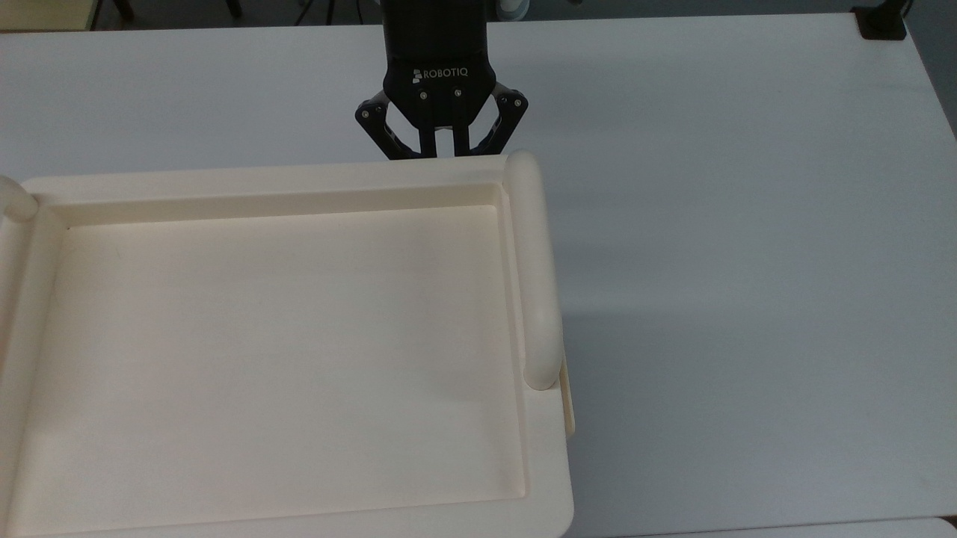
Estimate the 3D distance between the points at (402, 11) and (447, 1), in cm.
3.2
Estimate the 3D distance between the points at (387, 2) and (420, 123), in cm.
8.6
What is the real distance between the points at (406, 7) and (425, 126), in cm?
8.5
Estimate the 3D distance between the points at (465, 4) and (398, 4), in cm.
4.5
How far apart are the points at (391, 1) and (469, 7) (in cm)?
5.4
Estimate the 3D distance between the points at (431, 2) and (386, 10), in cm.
3.7
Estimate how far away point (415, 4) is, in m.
0.444
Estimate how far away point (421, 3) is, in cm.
44.3
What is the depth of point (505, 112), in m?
0.499
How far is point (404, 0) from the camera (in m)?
0.446
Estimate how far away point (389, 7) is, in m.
0.458
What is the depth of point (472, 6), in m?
0.454
